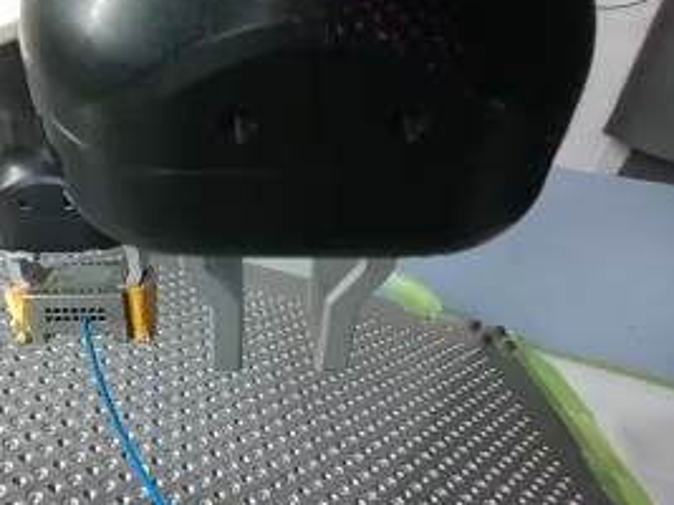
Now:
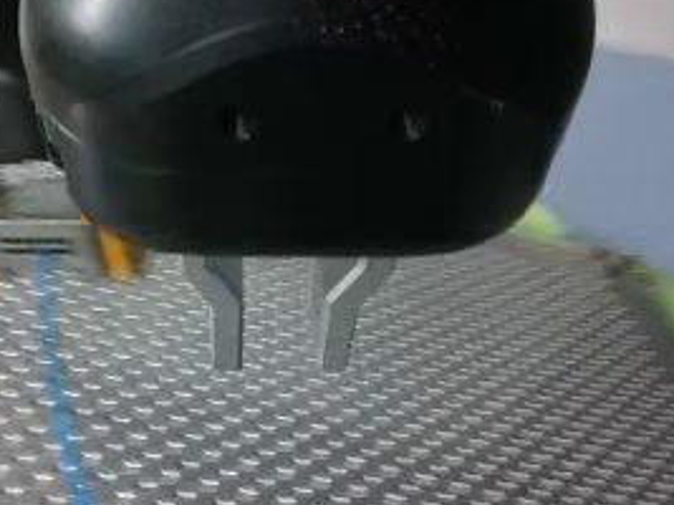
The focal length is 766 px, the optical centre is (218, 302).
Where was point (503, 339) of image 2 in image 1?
[409, 396]
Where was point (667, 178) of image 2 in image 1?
[520, 262]
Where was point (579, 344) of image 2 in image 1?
[468, 399]
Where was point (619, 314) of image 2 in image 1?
[494, 374]
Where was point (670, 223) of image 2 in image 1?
[526, 300]
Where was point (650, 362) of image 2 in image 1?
[524, 413]
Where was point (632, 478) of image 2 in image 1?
out of view
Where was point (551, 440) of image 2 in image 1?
[457, 477]
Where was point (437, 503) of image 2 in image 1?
out of view
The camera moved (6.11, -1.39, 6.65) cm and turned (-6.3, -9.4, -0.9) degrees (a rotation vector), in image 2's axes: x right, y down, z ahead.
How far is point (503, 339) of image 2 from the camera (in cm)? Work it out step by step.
Match in image 1: (409, 396)
Lens distortion: small
Corrected for the turn = (409, 396) rotated by (6.3, 9.4, 0.9) degrees = (547, 318)
Shift in x = 547 - 503 = 44 px
Pixels from centre = 547 - 218 = 329 px
Depth = (focal length × move right - pixels from centre × move ahead) / shift = (766 × 6.11 - 329 × 6.65) / 44 = (4680.26 - 2187.85) / 44 = 2492.41 / 44 = 56.6 cm
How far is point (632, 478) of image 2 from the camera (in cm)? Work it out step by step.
Match in image 1: out of view, so can't triangulate
Depth by eye ≈ 46.7 cm
